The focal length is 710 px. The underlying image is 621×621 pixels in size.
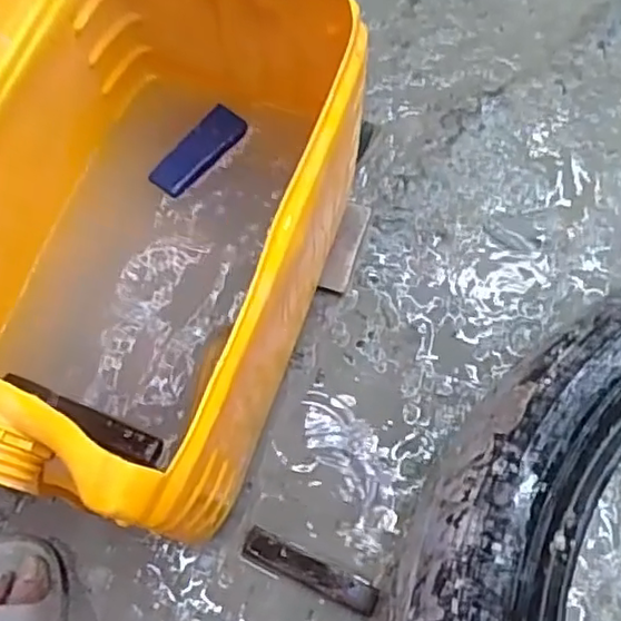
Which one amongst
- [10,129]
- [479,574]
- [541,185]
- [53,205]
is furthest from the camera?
[541,185]

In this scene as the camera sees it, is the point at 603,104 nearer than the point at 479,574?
No

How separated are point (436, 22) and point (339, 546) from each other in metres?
0.575

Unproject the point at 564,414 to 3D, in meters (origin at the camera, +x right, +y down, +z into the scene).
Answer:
(0.146, 0.060, 0.404)

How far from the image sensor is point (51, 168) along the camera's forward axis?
561 mm

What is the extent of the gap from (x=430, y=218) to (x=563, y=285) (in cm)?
14.5

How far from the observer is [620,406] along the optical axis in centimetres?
40.8

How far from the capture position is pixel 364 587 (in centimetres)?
58.9

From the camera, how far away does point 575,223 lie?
27.76 inches

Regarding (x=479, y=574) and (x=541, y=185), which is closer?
(x=479, y=574)

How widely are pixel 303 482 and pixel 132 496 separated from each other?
26.0 cm

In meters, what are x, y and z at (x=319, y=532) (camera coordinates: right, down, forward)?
(0.008, 0.190, 0.606)

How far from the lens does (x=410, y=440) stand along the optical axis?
2.068ft

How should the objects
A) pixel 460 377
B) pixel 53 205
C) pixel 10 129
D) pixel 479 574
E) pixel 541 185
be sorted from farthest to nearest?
pixel 541 185
pixel 460 377
pixel 53 205
pixel 10 129
pixel 479 574

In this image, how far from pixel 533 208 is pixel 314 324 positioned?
0.834ft

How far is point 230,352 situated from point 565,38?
0.592 m

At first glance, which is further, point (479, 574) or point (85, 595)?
point (85, 595)

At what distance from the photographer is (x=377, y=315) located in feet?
2.209

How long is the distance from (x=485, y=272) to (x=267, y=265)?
322 millimetres

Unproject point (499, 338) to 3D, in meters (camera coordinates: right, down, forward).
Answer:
(0.178, 0.027, 0.666)

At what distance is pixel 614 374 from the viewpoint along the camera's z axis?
1.344 feet

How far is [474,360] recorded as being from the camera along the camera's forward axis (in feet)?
2.165

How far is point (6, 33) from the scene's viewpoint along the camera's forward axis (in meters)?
0.506
